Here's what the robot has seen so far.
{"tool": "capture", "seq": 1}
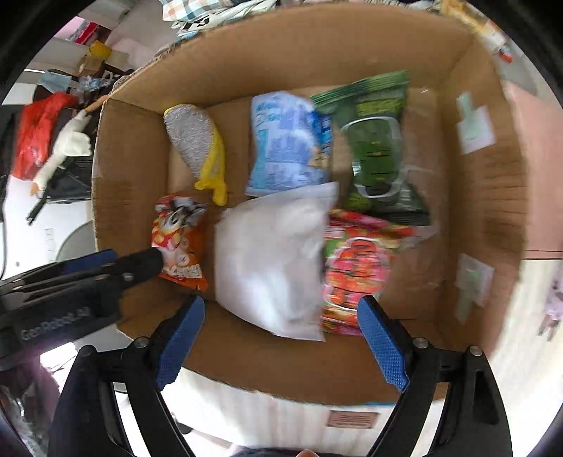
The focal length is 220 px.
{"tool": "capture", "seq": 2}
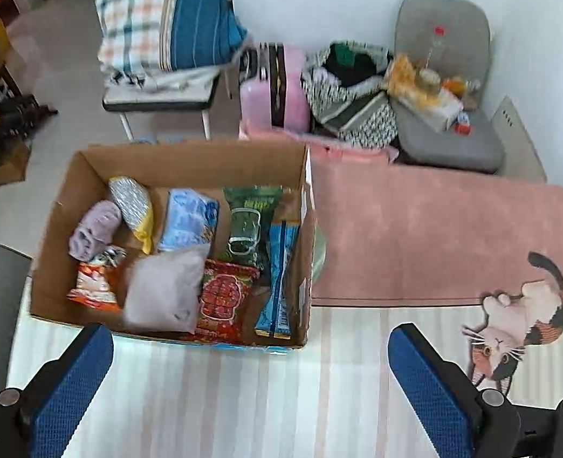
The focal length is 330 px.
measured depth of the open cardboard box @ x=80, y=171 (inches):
17
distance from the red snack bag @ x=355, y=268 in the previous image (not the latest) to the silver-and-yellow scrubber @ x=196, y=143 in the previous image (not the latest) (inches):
7
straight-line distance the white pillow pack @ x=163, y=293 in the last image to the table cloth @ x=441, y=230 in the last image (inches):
17
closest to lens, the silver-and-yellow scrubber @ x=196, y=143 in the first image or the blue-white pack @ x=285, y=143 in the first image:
blue-white pack
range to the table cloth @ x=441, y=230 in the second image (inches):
20
